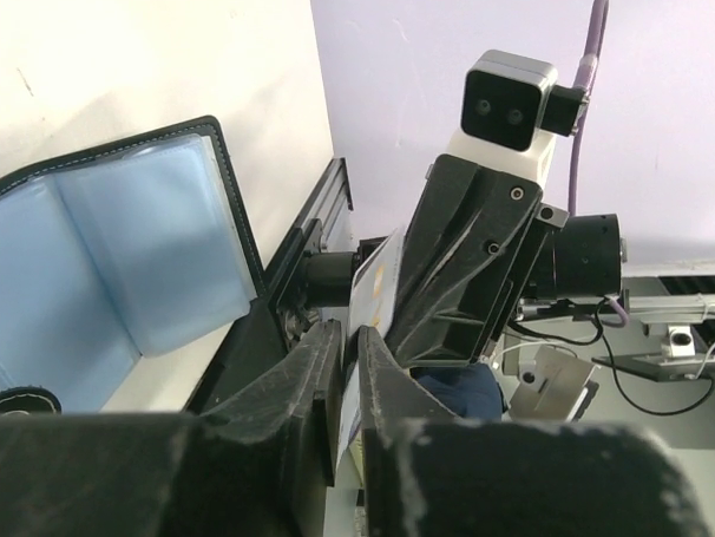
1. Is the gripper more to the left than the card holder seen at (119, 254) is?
nope
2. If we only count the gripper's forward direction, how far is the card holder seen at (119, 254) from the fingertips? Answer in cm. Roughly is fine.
~6 centimeters
